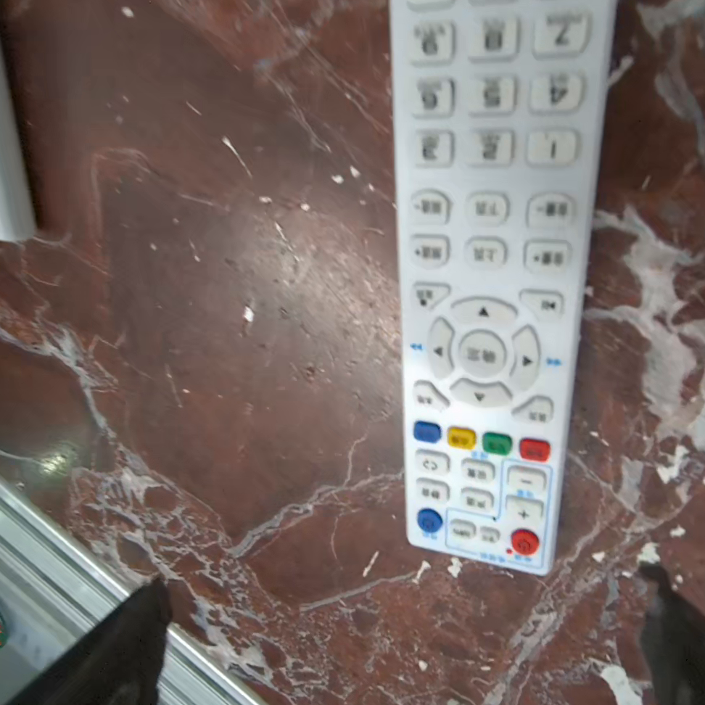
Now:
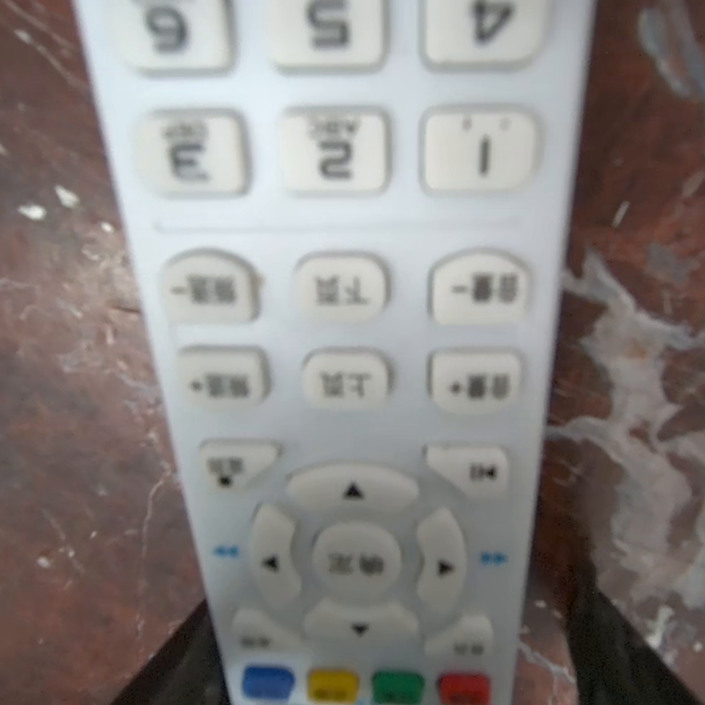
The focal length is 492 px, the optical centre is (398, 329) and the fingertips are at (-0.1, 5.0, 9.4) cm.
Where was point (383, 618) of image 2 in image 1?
[493, 391]
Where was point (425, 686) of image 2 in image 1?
[512, 445]
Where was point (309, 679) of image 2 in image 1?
[449, 431]
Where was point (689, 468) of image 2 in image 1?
[694, 345]
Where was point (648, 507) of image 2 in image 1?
[667, 370]
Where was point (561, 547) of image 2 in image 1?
[608, 394]
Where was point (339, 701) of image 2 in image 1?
[463, 447]
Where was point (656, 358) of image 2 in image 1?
[669, 270]
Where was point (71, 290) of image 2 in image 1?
[348, 219]
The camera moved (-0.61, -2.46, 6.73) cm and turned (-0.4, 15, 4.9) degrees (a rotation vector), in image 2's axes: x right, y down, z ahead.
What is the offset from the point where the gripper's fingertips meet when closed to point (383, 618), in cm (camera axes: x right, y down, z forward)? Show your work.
Same point in image 1: (493, 391)
Lens distortion: small
With the camera's turn undone = (493, 391) rotated by (0.4, -15, -4.9) degrees = (368, 384)
Parallax in y = 384 − 618 = -234 px
Pixels from centre = 384 − 329 = 55 px
Depth = (focal length × move down − pixels from centre × move ahead) / parallax = (492 × (-2.46) − 55 × 6.73) / (-234) = (-1210.32 − 370.15) / (-234) = -1580.47 / (-234) = 6.8 cm
Right of the camera ≈ -0.2 cm
Down from the camera ≈ 3.7 cm
From the fingertips = (right, down, depth) − fingertips = (-0.2, 3.7, 6.8) − (-0.1, 5.0, 9.4) = (-0.1, -1.3, -2.6) cm
Between the fingers? no
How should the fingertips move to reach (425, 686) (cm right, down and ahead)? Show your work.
Same point in image 1: (512, 445)
Lens distortion: small
With the camera's turn undone = (512, 445) rotated by (0.4, -15, -4.9) degrees = (390, 434)
Parallax in y = 434 − 686 = -252 px
Pixels from centre = 434 − 329 = 105 px
Depth = (focal length × move down − pixels from centre × move ahead) / parallax = (492 × (-2.46) − 105 × 6.73) / (-252) = (-1210.32 − 706.65) / (-252) = -1916.97 / (-252) = 7.6 cm
Right of the camera ≈ 0.4 cm
Down from the camera ≈ 5.2 cm
From the fingertips = (right, down, depth) − fingertips = (0.4, 5.2, 7.6) − (-0.1, 5.0, 9.4) = (0.5, 0.2, -1.8) cm
Between the fingers? yes
